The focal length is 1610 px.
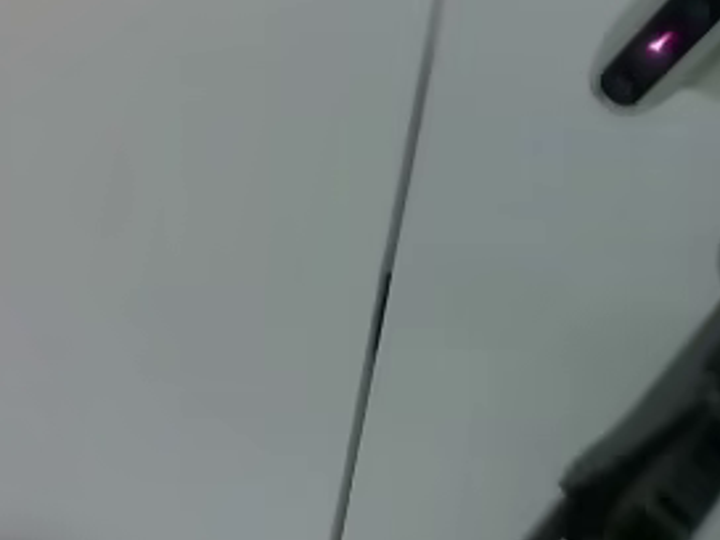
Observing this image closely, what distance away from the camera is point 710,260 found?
787 millimetres

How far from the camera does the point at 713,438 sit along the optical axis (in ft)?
1.58

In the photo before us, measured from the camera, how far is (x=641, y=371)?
31.37 inches

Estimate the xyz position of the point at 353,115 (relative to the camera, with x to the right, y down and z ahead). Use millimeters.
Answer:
(-3, -78, 824)

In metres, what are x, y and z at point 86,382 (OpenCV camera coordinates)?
(-0.149, 0.061, 0.871)

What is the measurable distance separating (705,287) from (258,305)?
8.96 inches

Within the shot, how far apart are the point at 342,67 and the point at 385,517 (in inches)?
9.11

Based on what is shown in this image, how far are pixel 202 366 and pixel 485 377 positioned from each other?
15.2 cm

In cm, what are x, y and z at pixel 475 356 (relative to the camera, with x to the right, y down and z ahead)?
(5.8, 4.4, 81.7)

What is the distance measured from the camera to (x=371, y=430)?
832mm

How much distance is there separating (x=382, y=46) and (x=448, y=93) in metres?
0.04

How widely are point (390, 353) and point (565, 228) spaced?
0.11m

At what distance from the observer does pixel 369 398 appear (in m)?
0.83

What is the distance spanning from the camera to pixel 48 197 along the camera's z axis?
868mm

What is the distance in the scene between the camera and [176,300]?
85.5cm

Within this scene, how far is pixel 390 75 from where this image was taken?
2.685 ft

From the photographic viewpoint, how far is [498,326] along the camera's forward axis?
2.670 ft

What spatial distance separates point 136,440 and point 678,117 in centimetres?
32.9
